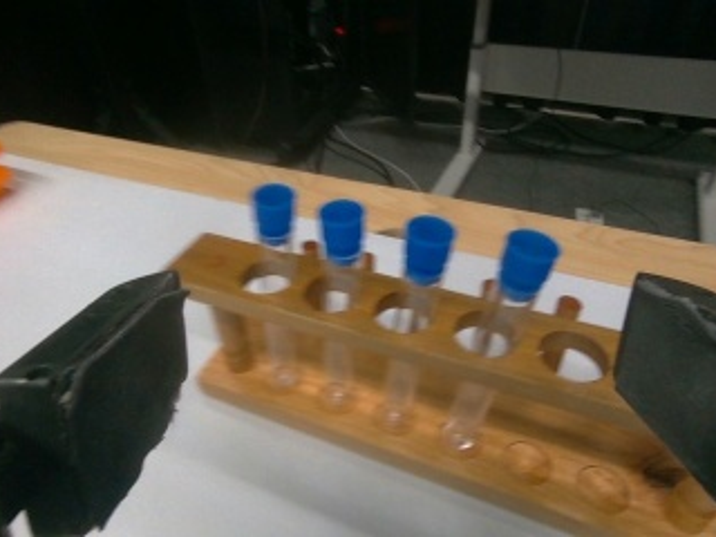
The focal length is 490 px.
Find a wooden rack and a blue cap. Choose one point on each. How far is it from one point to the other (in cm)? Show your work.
Wooden rack: pixel (569, 464), depth ≈ 20.7 cm
Blue cap: pixel (428, 238), depth ≈ 15.3 cm
Difference across the image ≈ 11.7 cm
Depth difference = 20.7 - 15.3 = 5.4 cm
Straight-line distance = √(difference across the image² + depth difference²) = √(11.7² + 5.4²) = 12.9 cm
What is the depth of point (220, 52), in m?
1.421
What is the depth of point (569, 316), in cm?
19.9
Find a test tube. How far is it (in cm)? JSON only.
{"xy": [531, 251], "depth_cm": 14.6}
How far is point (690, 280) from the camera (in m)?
0.340
